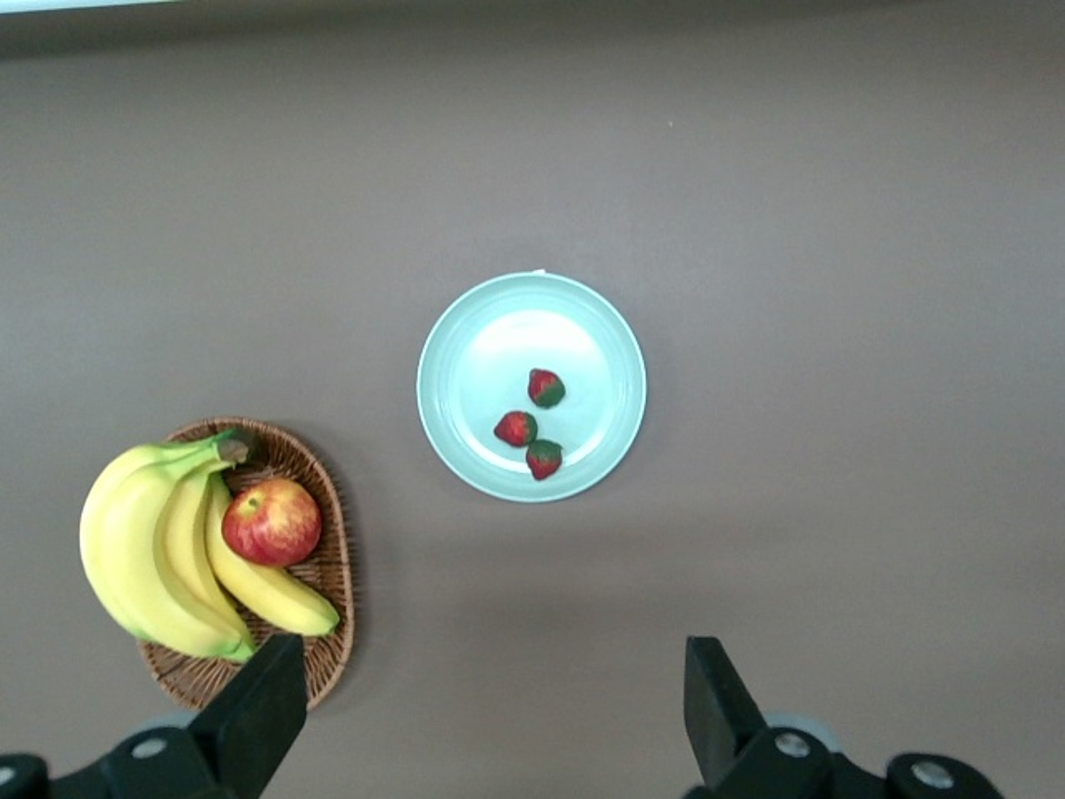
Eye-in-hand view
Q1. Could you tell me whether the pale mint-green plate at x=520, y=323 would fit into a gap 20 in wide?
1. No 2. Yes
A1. 2

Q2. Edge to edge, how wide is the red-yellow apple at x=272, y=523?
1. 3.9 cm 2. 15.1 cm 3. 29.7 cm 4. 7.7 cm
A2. 4

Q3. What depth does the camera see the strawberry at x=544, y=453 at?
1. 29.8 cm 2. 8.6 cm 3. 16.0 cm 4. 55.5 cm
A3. 4

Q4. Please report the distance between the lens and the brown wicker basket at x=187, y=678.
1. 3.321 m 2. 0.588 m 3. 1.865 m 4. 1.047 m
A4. 2

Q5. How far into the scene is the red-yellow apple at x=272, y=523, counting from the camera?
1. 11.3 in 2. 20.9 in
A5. 2

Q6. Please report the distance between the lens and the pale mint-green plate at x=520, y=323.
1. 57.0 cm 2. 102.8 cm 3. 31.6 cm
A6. 1

